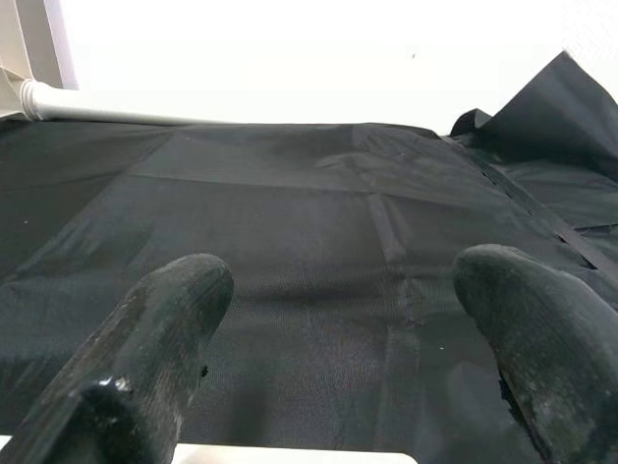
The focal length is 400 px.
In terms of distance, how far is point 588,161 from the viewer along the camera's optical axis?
1.317ft

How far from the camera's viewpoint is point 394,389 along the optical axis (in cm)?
16.3

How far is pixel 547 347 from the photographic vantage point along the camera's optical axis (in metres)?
0.067

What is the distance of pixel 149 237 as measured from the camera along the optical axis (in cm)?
24.1

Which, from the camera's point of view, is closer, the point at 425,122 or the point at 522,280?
the point at 522,280

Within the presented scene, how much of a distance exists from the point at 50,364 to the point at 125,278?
0.057 m

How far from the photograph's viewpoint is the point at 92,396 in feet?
0.185

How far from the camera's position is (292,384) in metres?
0.160

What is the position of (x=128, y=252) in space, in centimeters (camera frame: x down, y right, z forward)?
(1.1, -10.2, 22.4)

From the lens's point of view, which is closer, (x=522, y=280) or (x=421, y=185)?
(x=522, y=280)

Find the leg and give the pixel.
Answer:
(291, 456)

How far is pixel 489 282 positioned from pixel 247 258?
0.523ft

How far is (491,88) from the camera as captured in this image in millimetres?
539

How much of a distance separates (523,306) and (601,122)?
17.00 inches

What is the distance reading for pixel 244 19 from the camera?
522 mm

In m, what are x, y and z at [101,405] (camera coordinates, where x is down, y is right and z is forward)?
(0.025, -0.030, 0.057)

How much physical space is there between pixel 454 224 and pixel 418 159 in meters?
0.162

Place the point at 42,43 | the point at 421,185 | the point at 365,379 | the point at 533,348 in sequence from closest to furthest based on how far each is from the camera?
1. the point at 533,348
2. the point at 365,379
3. the point at 421,185
4. the point at 42,43
